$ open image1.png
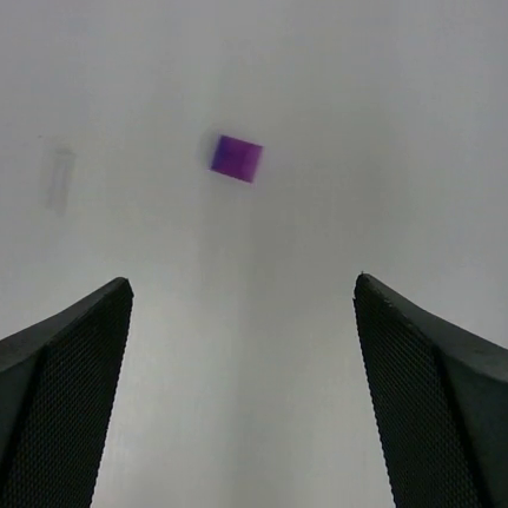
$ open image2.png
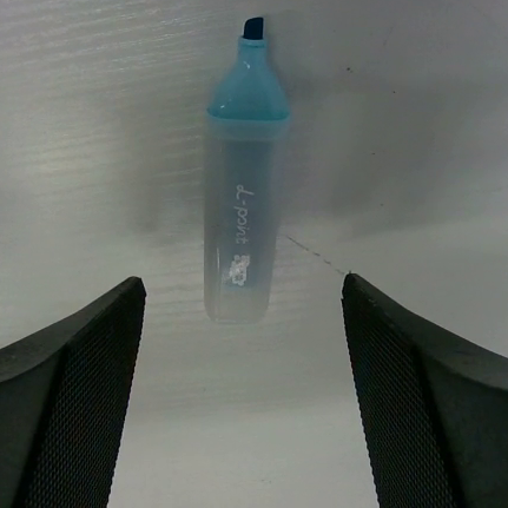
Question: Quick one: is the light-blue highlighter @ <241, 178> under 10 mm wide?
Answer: no

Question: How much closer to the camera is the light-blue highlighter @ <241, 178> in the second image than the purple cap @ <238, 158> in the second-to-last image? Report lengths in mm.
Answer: 179 mm

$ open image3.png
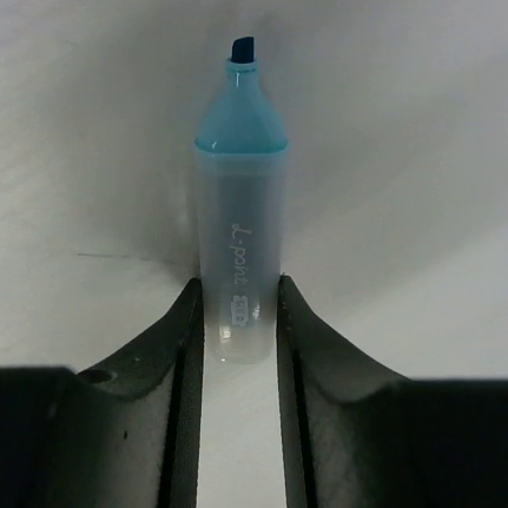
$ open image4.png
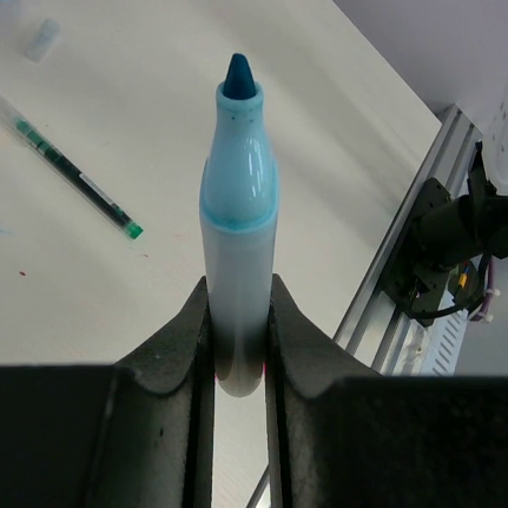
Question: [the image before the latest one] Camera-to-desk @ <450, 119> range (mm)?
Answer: 140 mm

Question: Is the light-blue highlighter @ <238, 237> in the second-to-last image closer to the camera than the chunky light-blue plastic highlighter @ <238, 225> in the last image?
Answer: no

